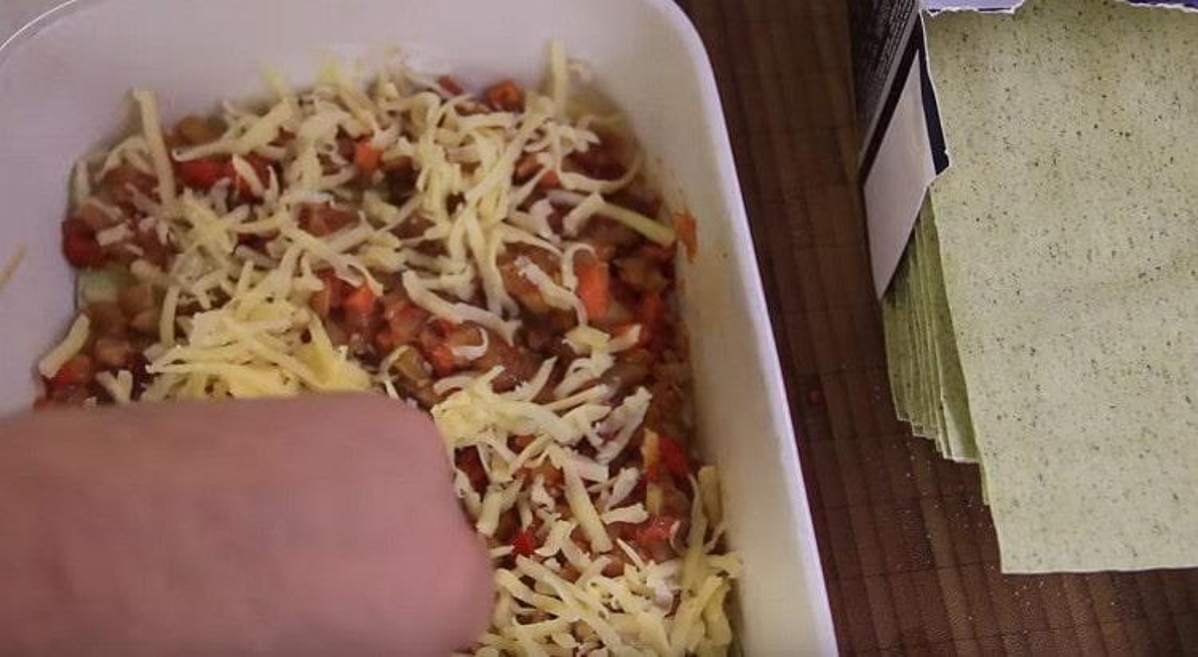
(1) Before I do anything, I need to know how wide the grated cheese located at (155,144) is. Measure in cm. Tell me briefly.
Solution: Maybe 0.5 cm.
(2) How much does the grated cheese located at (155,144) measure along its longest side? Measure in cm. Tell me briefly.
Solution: Looks like 3.3 cm.
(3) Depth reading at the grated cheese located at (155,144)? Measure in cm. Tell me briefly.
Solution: Somewhere near 54.0 cm.
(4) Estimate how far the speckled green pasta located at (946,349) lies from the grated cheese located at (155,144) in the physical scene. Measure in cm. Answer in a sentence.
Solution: I'd say 22.6 cm.
